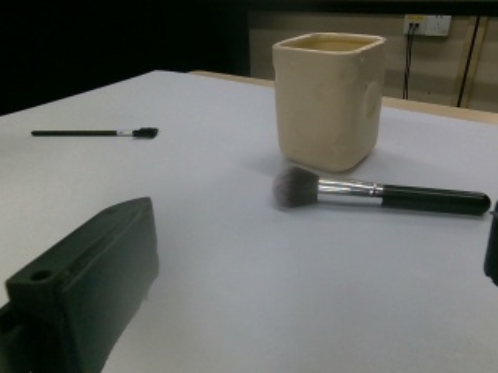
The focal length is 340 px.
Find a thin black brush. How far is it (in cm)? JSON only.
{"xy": [94, 132], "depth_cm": 42.0}
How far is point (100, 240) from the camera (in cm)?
6.8
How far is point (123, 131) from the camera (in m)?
0.422
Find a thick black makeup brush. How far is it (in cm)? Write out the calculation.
Pixel: (380, 193)
Edge pixels: (274, 186), (486, 195)
Apparent size = √((486 - 274)² + (195 - 186)²) = 212 px
True size ≈ 15.9 cm
Distance = focal length · true size / apparent size = 340 · 15.9 / 212 = 25.5 cm
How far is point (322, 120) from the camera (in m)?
0.282
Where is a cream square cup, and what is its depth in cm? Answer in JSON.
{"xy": [329, 98], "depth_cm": 27.0}
